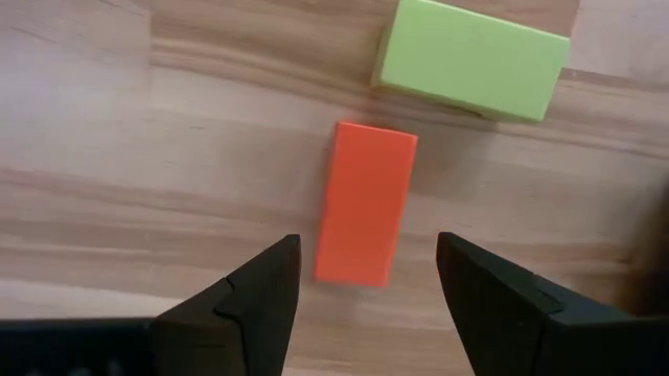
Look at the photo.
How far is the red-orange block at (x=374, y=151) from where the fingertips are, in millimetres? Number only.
35

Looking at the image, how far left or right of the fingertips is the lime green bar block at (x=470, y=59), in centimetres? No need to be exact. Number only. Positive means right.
3

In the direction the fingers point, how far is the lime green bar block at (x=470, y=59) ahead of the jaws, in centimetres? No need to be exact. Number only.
3

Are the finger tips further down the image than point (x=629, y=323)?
no

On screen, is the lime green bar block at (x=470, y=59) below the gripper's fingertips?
no

